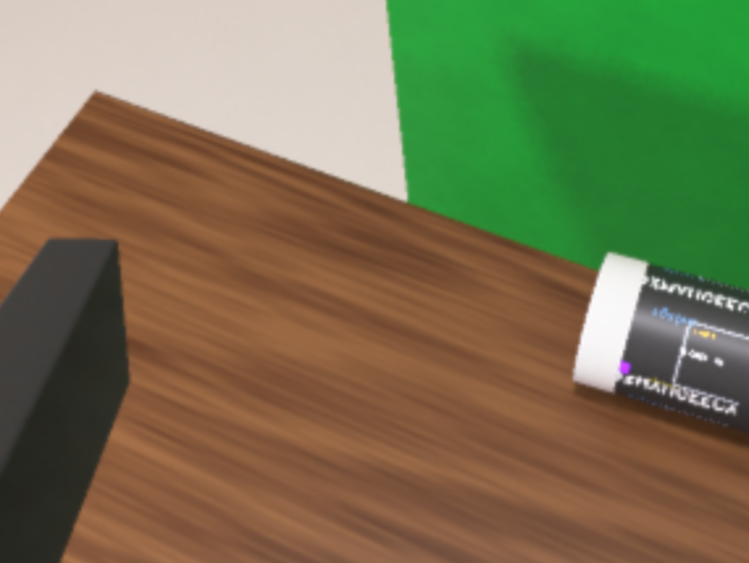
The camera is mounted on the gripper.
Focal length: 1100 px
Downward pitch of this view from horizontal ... 59°
